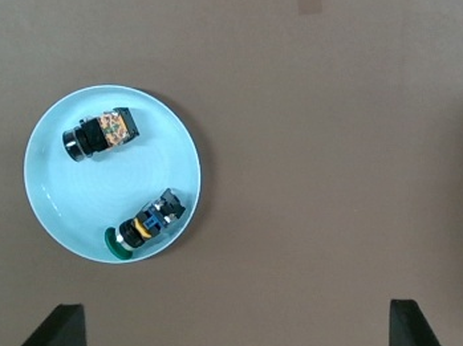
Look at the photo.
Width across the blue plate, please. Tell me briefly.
Best guess: 18.5 cm.
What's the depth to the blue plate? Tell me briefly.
Its depth is about 54.5 cm.
